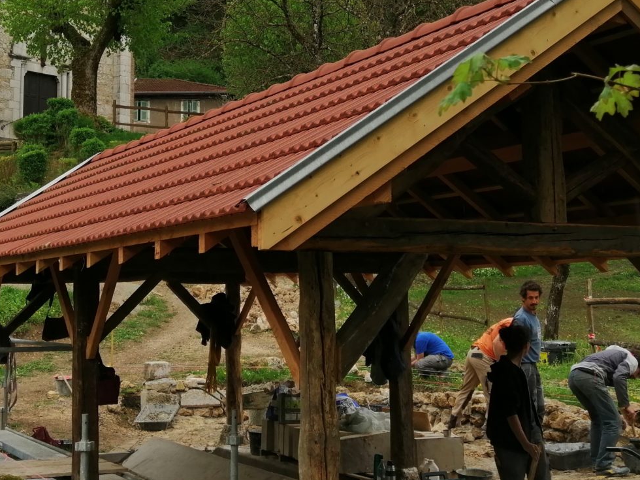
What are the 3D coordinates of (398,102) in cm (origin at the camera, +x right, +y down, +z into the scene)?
(38, -67, 475)

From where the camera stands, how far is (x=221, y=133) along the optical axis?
25.1 feet

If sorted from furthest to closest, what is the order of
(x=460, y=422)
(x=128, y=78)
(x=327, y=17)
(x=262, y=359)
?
(x=128, y=78)
(x=327, y=17)
(x=262, y=359)
(x=460, y=422)

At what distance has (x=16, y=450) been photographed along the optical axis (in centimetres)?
1036

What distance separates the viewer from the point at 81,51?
36512mm

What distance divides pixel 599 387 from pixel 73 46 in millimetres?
31193

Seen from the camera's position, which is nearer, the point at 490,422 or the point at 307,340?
the point at 307,340

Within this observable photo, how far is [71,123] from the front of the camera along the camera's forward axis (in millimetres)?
32255

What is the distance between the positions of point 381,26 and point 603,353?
12.9 m

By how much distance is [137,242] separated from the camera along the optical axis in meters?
5.40

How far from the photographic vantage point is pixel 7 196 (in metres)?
27.4

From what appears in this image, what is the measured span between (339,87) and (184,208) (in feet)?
5.71

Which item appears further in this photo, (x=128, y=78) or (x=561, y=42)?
(x=128, y=78)

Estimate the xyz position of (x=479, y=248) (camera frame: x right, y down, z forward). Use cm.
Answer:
(92, 4, 574)

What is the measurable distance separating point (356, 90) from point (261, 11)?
67.5ft

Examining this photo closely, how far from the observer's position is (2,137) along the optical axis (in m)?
37.9

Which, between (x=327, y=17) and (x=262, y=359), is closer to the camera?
(x=262, y=359)

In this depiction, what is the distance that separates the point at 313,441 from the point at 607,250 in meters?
2.24

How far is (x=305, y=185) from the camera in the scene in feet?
14.9

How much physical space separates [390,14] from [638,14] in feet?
54.8

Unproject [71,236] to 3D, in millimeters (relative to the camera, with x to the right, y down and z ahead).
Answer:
(-1731, -27, 6751)

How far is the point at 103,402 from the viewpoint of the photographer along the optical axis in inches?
341

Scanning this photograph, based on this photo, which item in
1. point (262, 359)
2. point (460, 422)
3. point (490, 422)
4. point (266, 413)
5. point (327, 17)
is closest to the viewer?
point (490, 422)
